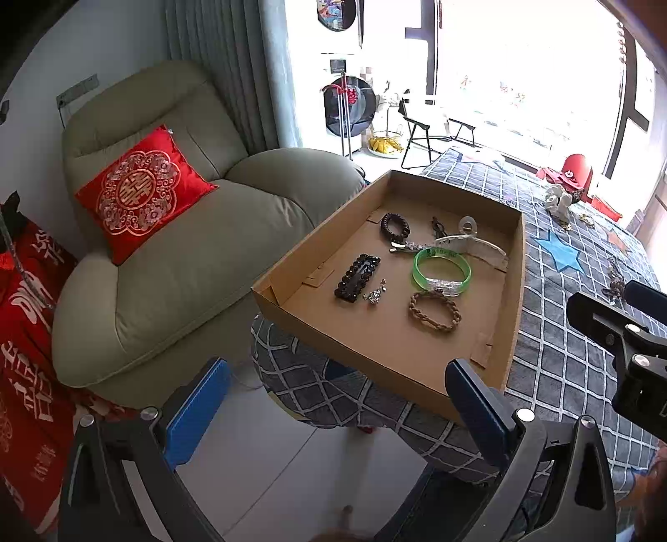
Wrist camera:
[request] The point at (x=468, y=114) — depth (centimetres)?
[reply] 167.7 cm.
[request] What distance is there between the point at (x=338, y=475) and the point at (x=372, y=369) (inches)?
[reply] 23.9 in.
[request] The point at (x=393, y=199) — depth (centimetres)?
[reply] 43.0 cm.
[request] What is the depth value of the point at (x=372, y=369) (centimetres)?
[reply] 19.9 cm.
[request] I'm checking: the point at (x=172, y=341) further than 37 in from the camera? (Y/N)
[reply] N.
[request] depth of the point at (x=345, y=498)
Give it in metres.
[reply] 0.534 m.
